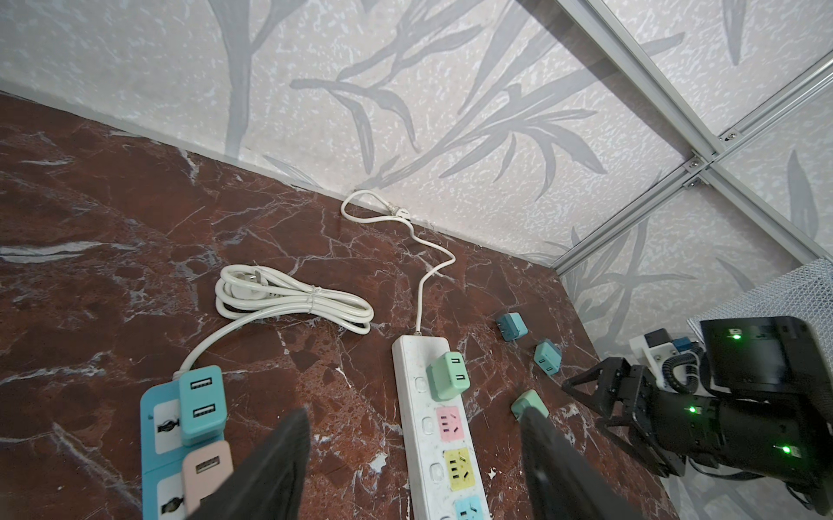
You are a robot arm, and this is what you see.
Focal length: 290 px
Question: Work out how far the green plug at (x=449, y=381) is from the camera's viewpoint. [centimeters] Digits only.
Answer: 33.2

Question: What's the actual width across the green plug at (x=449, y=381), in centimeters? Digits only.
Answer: 4.8

